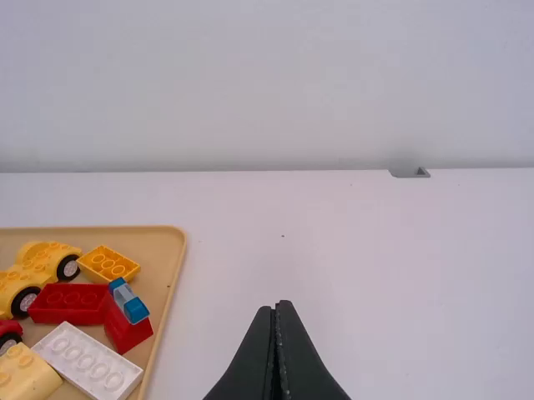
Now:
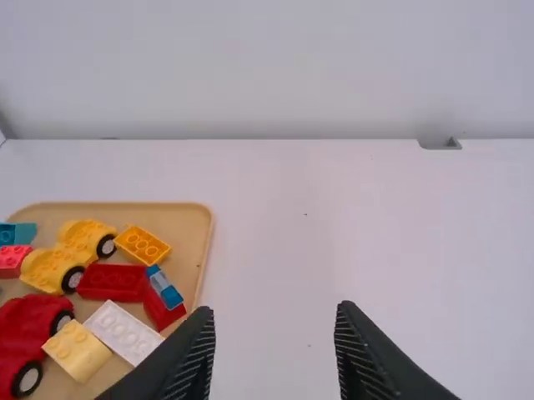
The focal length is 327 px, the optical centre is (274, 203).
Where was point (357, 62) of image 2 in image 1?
[327, 96]
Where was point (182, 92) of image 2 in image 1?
[159, 124]
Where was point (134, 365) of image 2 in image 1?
[88, 391]
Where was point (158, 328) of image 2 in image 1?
[120, 350]
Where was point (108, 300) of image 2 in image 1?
[64, 322]
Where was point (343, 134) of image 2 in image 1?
[317, 166]
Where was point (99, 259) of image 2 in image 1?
[59, 281]
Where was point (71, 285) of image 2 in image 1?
[23, 308]
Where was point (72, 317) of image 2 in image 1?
[18, 340]
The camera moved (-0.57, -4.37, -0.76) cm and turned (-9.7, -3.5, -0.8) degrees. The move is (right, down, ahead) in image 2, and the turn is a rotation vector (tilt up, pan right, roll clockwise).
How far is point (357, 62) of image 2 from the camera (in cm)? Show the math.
In image 1: (327, 96)
Lens distortion: small
Without the rotation = (327, 96) rotated by (9.7, 3.5, 0.8) degrees = (355, 30)
Disparity in y = 30 - 62 = -32 px
Pixels from centre = 30 - 203 = -173 px
Depth = (focal length * move down - pixels from centre * move ahead) / disparity = (327 * (-4.37) - (-173) * (-0.76)) / (-32) = (-1428.99 - 131.48) / (-32) = -1560.47 / (-32) = 48.8 cm
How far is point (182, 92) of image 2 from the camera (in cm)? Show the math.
In image 1: (159, 124)
Lens distortion: small
Without the rotation = (159, 124) rotated by (9.7, 3.5, 0.8) degrees = (177, 63)
Disparity in y = 63 - 92 = -29 px
Pixels from centre = 63 - 203 = -140 px
Depth = (focal length * move down - pixels from centre * move ahead) / disparity = (327 * (-4.37) - (-140) * (-0.76)) / (-29) = (-1428.99 - 106.4) / (-29) = -1535.39 / (-29) = 52.9 cm
